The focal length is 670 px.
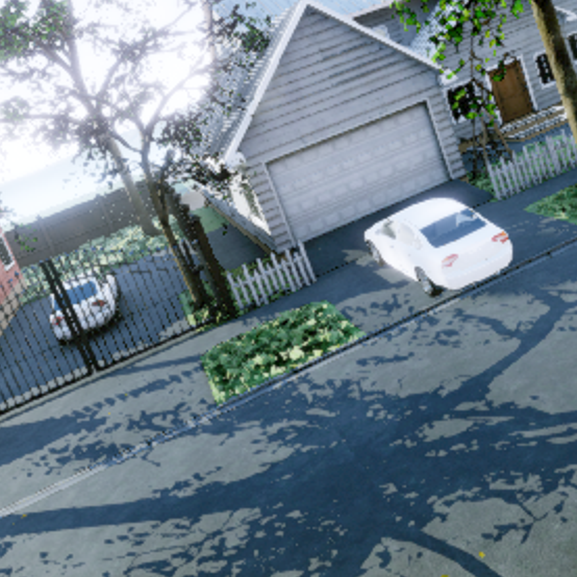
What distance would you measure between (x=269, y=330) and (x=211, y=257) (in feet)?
7.92

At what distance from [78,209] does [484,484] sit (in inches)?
1298

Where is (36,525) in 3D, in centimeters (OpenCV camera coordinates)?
(-381, 352, 1098)

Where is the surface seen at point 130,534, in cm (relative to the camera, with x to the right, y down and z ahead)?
(-212, 326, 975)

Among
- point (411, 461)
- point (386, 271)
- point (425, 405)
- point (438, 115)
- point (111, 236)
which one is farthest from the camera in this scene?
point (111, 236)

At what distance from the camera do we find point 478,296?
12660 mm

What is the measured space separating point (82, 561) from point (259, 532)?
263 cm

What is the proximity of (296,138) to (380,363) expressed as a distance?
8.19 m

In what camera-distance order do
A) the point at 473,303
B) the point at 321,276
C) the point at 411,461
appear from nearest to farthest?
the point at 411,461
the point at 473,303
the point at 321,276

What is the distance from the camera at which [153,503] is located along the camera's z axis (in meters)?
10.3

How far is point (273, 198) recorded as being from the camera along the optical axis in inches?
705

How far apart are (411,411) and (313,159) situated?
984 centimetres

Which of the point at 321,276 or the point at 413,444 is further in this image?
the point at 321,276

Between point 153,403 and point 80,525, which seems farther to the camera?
point 153,403

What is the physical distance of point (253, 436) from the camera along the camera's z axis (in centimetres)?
1096

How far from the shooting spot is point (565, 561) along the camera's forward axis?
21.4 ft

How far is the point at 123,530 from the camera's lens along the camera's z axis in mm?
9909

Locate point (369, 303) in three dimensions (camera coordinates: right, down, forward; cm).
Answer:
(174, 24, 1419)

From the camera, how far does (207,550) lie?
8731 millimetres

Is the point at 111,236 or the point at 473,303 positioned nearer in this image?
the point at 473,303

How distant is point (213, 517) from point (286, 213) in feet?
33.7

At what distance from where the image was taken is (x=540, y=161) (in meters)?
17.5

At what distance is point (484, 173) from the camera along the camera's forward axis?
19.7 m
